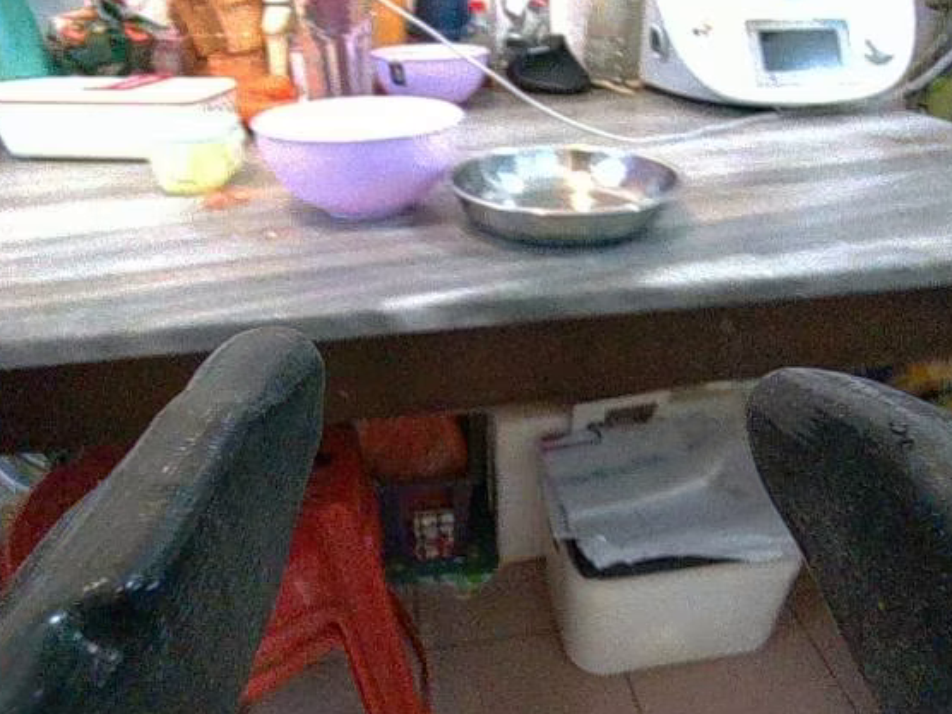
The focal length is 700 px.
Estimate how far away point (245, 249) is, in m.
0.435
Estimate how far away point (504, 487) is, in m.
1.030
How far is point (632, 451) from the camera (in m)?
0.953
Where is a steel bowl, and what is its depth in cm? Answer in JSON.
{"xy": [572, 194], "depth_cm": 49.8}
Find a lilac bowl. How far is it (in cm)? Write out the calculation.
Position in the image: (360, 156)
Edge pixels: (264, 157), (452, 157)
Size in pixels = 452 − 264 = 188 px
Real size ≈ 12.3 cm
Distance = focal length × real size ÷ size in pixels = 700 × 12.3 ÷ 188 = 45.8 cm
